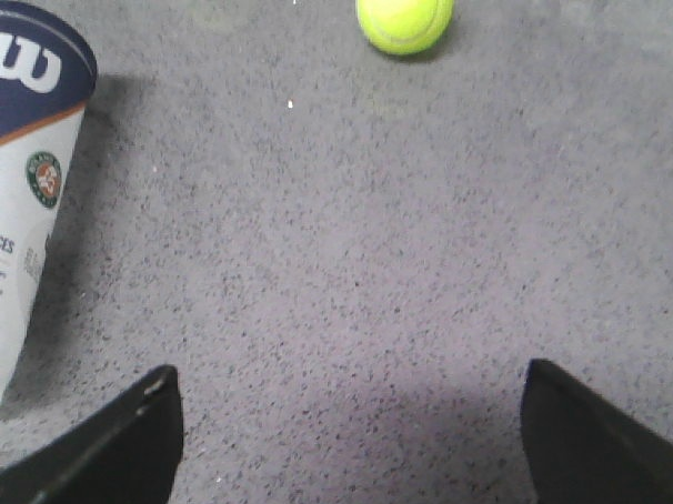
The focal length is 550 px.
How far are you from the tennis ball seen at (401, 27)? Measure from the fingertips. about 31.4 centimeters
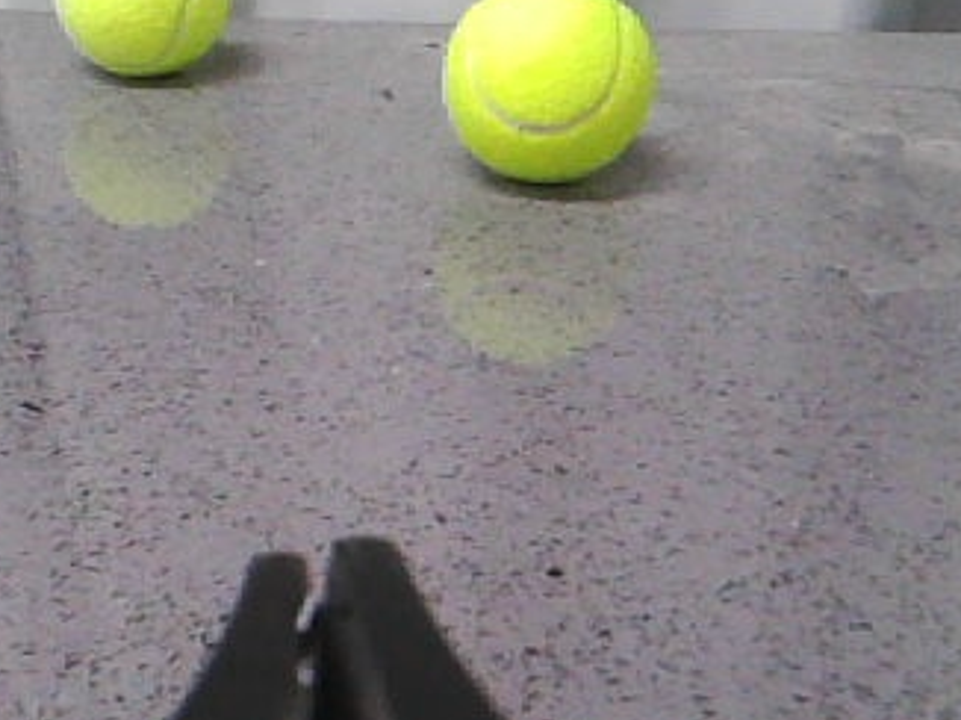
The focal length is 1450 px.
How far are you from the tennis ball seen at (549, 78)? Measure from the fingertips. about 34.4 centimeters
